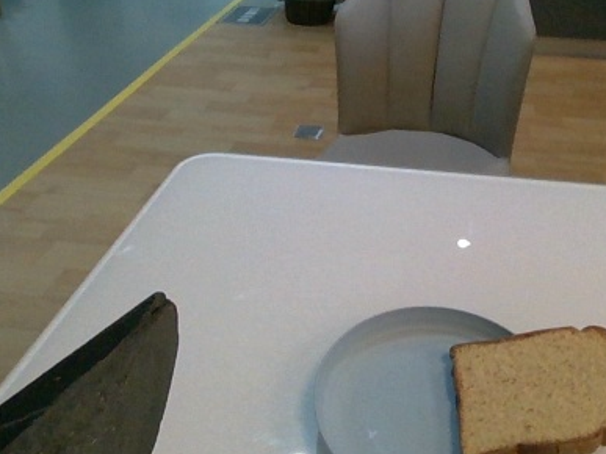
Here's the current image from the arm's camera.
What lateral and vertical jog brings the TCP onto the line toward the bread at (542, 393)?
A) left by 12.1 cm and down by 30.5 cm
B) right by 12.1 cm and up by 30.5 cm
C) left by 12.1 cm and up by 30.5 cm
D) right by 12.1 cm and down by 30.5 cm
D
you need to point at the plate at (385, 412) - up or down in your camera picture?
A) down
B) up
A
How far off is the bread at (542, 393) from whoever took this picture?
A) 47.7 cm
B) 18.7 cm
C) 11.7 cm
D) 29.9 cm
A
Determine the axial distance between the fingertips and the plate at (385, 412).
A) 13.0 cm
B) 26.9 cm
B
